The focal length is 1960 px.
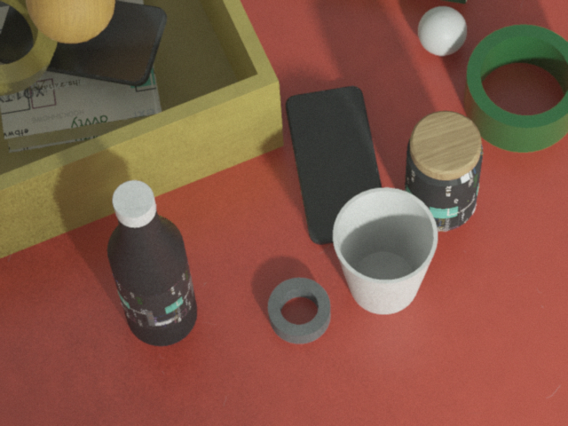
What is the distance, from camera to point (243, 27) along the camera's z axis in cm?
160.9

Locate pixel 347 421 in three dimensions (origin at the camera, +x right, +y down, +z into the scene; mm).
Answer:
(52, 169, 1595)

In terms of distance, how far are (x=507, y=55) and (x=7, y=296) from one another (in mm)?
479

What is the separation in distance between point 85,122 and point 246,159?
14.2 centimetres

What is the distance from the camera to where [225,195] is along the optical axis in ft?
5.514

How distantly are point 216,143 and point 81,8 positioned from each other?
15.9 cm

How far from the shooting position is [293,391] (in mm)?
1607

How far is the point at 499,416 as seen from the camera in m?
1.593

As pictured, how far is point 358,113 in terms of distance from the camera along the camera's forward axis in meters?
1.699

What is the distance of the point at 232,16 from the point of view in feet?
5.296

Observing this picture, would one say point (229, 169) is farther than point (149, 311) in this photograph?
Yes

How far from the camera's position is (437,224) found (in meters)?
1.641

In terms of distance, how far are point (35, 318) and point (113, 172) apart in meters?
0.142

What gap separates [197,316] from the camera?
5.370 ft

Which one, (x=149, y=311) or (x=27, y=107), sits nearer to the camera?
(x=149, y=311)

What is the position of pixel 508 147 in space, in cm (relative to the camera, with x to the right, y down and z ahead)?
(19.3, -5.6, 168.3)
